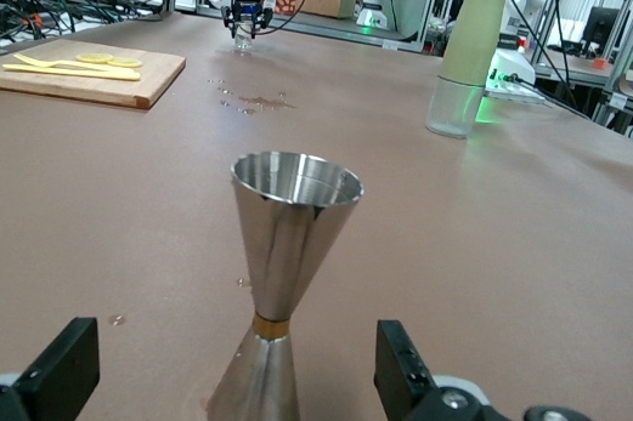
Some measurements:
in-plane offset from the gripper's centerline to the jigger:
15 millimetres right; 46 millimetres up
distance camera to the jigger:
147 millimetres
